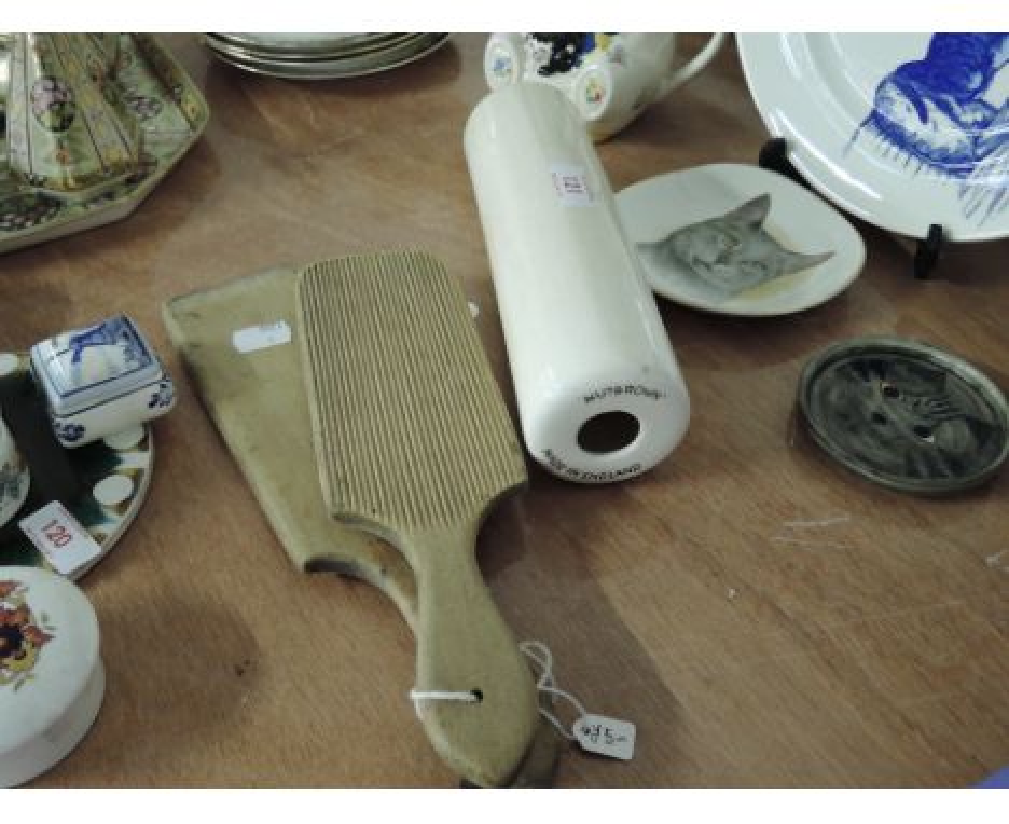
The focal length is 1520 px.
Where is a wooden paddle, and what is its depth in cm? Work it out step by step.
Position in the image: (423, 482)
Opposite edges: (363, 257), (501, 784)
Size in the image = √((501 - 363)² + (784 - 257)²) = 545 px
Actual size ≈ 22.2 cm
Distance from the camera = focal length × actual size / size in the image = 1520 × 22.2 / 545 = 61.9 cm
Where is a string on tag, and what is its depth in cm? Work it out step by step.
Position in the image: (546, 684)
Opposite edges: (410, 691), (634, 736)
Size in the image = √((634 - 410)² + (736 - 691)²) = 228 px
Actual size ≈ 8.7 cm
Distance from the camera = focal length × actual size / size in the image = 1520 × 8.7 / 228 = 58.0 cm
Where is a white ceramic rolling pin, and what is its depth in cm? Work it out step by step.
Position in the image: (572, 292)
Opposite edges: (512, 89), (624, 477)
Size in the image = √((624 - 512)² + (477 - 89)²) = 404 px
Actual size ≈ 17.1 cm
Distance from the camera = focal length × actual size / size in the image = 1520 × 17.1 / 404 = 64.3 cm
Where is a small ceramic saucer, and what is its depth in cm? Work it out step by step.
Position in the image: (740, 240)
Opposite edges: (622, 216), (861, 266)
Size in the image = √((861 - 622)² + (266 - 216)²) = 244 px
Actual size ≈ 12.1 cm
Distance from the camera = focal length × actual size / size in the image = 1520 × 12.1 / 244 = 75.4 cm
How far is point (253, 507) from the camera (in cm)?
65.4
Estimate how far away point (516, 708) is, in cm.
55.0
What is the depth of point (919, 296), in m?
0.759
